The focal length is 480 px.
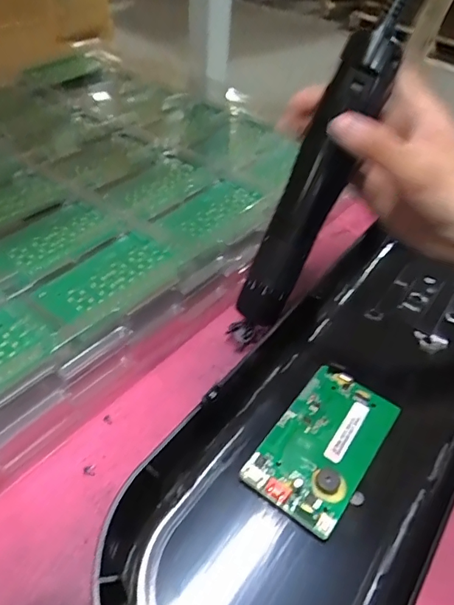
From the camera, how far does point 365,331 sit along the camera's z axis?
44.9 centimetres

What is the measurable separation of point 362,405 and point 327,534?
92mm

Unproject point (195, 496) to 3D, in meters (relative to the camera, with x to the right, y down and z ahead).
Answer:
(-0.018, 0.112, 0.276)

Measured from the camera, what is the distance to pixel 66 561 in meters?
0.25

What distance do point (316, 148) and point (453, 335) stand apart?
0.22 meters

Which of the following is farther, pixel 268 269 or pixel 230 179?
pixel 230 179

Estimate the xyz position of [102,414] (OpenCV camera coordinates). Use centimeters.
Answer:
(-8.1, 7.3, 31.2)

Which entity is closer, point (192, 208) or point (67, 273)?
point (67, 273)

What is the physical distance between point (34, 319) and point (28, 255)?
0.243ft

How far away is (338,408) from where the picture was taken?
323 millimetres

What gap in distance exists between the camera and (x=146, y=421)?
0.32 meters

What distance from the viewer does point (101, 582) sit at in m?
0.21

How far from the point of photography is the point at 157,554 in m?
0.25

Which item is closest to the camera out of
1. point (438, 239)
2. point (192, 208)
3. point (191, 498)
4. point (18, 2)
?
point (191, 498)

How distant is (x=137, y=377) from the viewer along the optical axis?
1.094ft

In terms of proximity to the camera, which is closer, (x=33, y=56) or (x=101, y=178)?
(x=101, y=178)

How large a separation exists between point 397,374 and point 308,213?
0.20 m

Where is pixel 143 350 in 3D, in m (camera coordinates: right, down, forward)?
(-0.061, 0.035, 0.347)

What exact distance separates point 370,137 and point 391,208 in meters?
0.05

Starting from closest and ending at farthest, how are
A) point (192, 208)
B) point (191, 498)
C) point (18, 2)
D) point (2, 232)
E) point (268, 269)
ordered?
point (191, 498), point (268, 269), point (2, 232), point (192, 208), point (18, 2)

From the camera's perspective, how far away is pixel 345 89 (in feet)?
0.95

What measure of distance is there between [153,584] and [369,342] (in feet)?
0.94

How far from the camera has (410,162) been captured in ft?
0.90
